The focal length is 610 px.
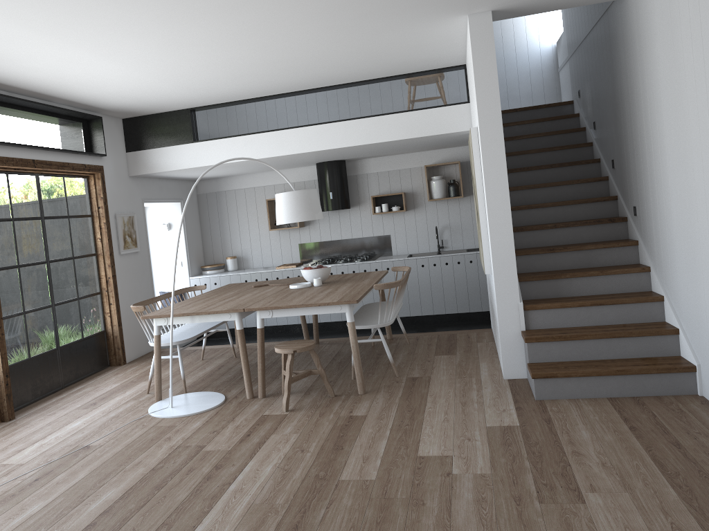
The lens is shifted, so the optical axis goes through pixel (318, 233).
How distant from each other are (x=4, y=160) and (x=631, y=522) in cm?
529

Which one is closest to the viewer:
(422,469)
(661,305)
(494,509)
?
(494,509)

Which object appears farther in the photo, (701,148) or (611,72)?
(611,72)

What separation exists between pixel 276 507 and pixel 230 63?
3707 millimetres

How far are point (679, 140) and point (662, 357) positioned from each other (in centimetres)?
151

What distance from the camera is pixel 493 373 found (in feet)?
16.4

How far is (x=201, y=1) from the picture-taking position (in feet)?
12.5

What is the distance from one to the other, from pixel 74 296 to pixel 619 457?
5223 mm

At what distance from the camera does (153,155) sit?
7289 millimetres

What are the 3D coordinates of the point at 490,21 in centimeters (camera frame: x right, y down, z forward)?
(130, -162, 467)

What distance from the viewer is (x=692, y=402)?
3.88 m

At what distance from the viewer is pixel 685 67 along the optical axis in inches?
146

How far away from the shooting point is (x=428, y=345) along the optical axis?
6.20m

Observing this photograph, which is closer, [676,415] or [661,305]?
[676,415]

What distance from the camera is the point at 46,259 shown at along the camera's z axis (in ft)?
19.7

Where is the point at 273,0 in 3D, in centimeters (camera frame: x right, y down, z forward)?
(-30, -150, 393)

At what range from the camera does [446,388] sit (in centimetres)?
472

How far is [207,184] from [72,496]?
613cm

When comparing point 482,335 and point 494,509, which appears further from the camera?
point 482,335

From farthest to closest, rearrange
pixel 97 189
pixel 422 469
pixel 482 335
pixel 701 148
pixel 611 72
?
1. pixel 97 189
2. pixel 482 335
3. pixel 611 72
4. pixel 701 148
5. pixel 422 469

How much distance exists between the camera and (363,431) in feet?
13.1

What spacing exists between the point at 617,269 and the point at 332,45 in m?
2.94

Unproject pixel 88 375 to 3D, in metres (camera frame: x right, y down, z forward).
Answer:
(-2.43, 1.51, 6.46)
